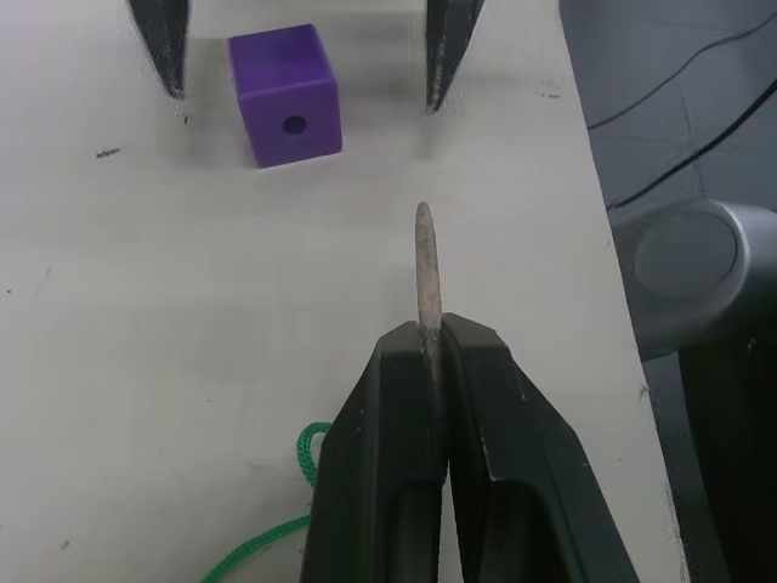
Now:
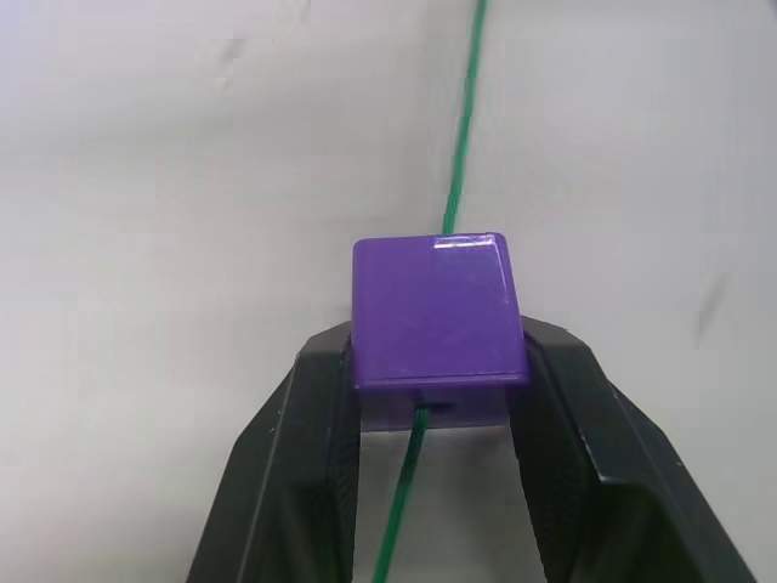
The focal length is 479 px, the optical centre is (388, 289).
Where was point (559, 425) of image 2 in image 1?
on the gripper
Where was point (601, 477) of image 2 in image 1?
on the gripper
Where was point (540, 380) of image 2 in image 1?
on the gripper
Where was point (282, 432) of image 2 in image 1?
on the gripper
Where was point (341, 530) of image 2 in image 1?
on the gripper
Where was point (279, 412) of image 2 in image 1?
on the gripper
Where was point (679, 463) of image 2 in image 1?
on the gripper
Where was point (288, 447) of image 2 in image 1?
on the gripper
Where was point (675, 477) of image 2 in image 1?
on the gripper
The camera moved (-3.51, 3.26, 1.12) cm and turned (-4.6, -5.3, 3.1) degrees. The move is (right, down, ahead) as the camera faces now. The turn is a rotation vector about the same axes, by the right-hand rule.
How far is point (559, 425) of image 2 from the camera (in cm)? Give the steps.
Same point in image 1: it moves with the camera, so can't triangulate
Depth by eye ≈ 6.4 cm
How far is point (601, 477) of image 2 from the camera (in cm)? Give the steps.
Same point in image 1: it moves with the camera, so can't triangulate
Depth by eye ≈ 5.8 cm
